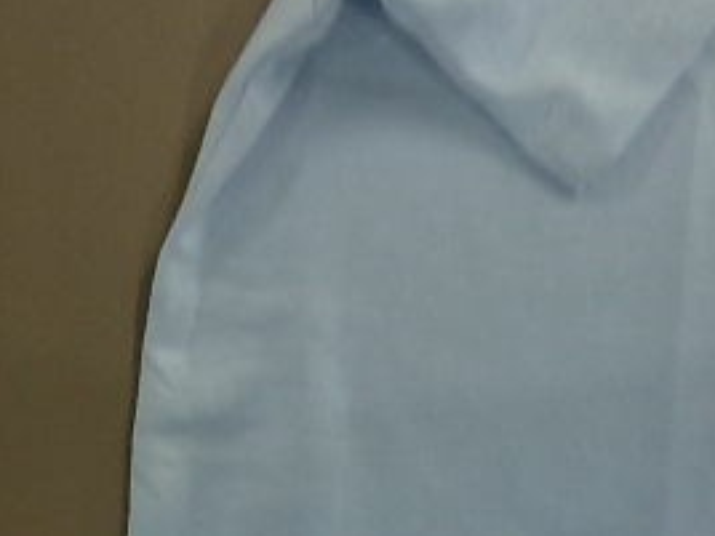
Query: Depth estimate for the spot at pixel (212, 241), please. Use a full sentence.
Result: The estimated depth of the spot at pixel (212, 241) from the camera is 31.5 centimeters.
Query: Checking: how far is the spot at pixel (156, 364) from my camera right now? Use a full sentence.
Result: Looking through the camera, the spot at pixel (156, 364) is about 30.9 centimeters away.
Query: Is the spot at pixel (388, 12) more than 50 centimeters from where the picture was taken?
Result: no
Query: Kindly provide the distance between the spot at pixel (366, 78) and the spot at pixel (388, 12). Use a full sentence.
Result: The spot at pixel (388, 12) lies at a distance from the spot at pixel (366, 78) of about 1.8 centimeters.
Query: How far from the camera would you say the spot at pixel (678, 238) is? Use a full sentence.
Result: The spot at pixel (678, 238) appears at a camera distance of 32.7 centimeters.
